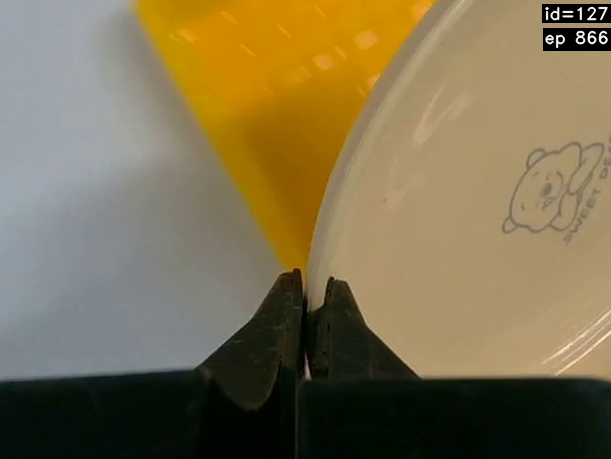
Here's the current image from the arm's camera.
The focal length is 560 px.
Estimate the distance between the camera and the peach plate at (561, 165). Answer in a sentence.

In camera coordinates, the peach plate at (561, 165) has a depth of 161 millimetres.

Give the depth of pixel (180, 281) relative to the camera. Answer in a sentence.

Measured from the camera, pixel (180, 281) is 354 millimetres away.

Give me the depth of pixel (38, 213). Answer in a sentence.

Pixel (38, 213) sits 343 millimetres from the camera.

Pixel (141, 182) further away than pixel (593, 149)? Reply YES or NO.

YES

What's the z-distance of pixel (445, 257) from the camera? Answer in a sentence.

The z-distance from the camera to pixel (445, 257) is 158 millimetres.

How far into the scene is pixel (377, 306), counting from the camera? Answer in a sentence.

The depth of pixel (377, 306) is 152 millimetres.

